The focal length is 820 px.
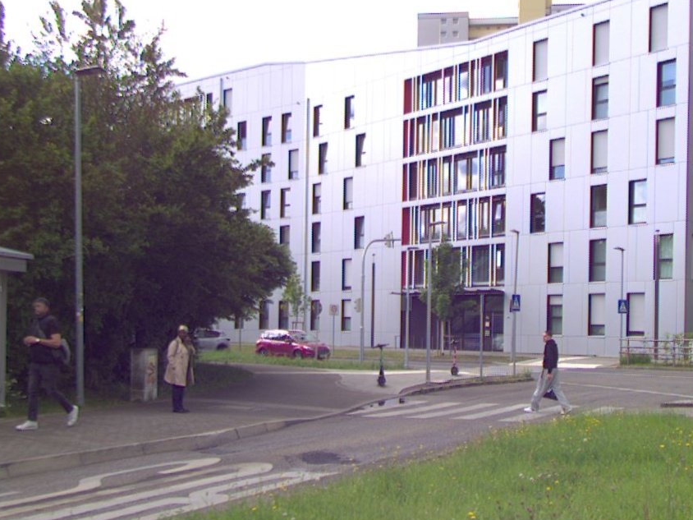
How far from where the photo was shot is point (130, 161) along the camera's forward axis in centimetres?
2035

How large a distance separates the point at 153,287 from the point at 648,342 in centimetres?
2331

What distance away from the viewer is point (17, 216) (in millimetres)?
16018

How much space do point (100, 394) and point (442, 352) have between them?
27.8m

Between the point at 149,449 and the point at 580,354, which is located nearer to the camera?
the point at 149,449

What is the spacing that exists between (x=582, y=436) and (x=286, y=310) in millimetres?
44113

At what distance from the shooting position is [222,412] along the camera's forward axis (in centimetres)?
1441

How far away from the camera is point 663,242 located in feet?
135

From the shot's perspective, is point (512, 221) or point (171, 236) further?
point (512, 221)

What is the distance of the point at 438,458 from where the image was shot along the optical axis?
28.4ft

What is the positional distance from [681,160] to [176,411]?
33.2 m

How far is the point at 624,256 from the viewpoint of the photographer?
42132 millimetres

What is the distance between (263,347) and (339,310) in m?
15.4

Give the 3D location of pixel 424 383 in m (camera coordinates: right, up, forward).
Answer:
(2.39, -3.66, 24.88)

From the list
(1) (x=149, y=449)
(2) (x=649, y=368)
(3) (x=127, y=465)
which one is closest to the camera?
(3) (x=127, y=465)

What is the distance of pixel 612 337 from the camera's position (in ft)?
139

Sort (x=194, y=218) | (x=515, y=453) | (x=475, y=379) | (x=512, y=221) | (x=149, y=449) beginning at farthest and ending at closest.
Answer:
(x=512, y=221)
(x=475, y=379)
(x=194, y=218)
(x=149, y=449)
(x=515, y=453)

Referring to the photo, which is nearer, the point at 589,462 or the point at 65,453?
the point at 589,462

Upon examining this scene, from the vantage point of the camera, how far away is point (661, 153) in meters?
41.9

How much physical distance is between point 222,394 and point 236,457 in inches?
399

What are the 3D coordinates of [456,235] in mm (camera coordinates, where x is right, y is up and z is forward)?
(6902, 1470, 50996)

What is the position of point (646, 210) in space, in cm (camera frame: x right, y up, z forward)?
(1546, 241, 4197)

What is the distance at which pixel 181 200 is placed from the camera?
61.7 ft
